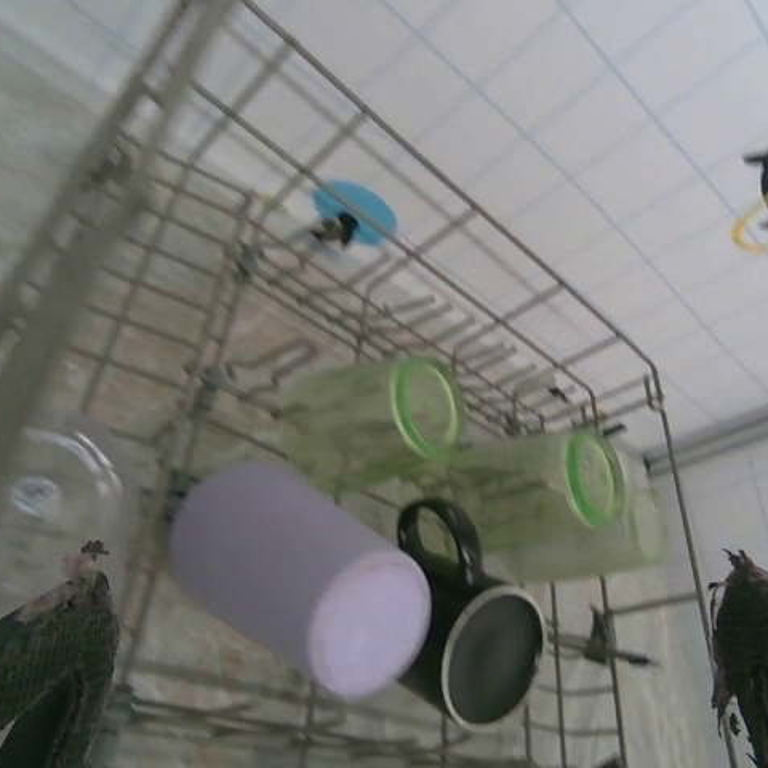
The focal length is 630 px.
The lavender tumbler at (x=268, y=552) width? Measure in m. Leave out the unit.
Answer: 0.066
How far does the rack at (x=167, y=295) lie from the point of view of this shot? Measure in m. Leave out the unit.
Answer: 0.424
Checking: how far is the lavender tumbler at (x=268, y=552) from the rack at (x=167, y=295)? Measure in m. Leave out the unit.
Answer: 0.228
